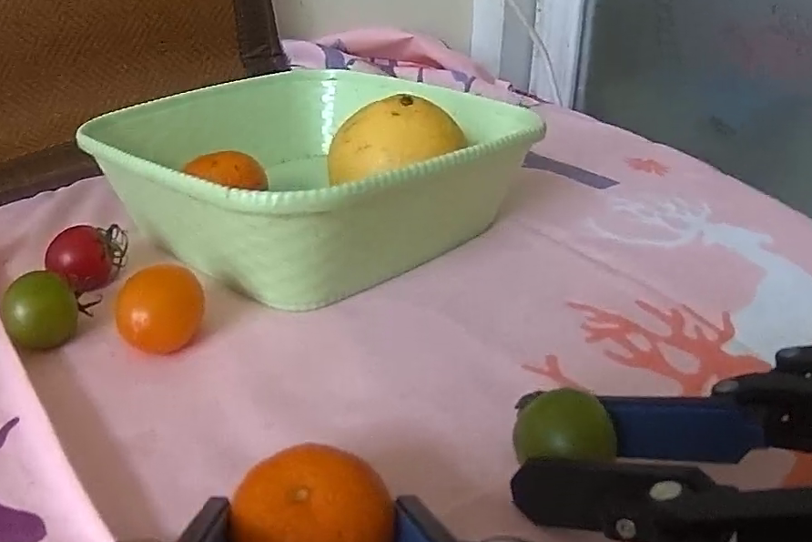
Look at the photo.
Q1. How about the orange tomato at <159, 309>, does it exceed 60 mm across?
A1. no

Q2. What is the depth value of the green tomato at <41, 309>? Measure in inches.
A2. 8.9 in

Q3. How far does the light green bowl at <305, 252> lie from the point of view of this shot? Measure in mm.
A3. 228 mm

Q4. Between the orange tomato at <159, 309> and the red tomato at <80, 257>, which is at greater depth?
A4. the red tomato

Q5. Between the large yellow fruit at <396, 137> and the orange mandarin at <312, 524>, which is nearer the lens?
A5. the orange mandarin

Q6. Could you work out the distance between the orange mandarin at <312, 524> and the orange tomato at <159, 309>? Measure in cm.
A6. 11.3 cm

